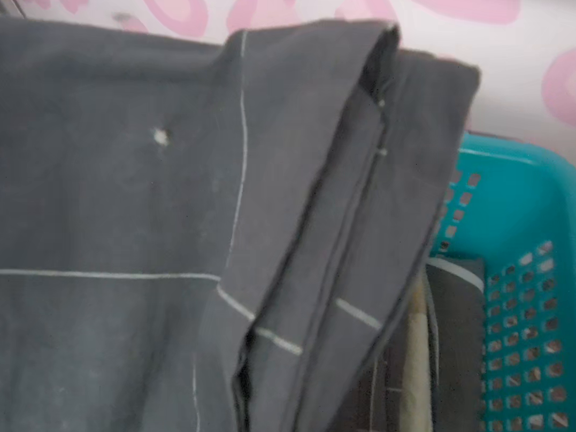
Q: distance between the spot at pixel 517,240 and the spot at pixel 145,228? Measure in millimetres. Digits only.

227

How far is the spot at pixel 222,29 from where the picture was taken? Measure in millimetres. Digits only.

311

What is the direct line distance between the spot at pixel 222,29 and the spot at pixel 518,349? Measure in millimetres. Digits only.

301

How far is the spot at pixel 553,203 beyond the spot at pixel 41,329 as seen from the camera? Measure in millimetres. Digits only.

126

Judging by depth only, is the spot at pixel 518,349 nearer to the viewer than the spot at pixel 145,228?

no

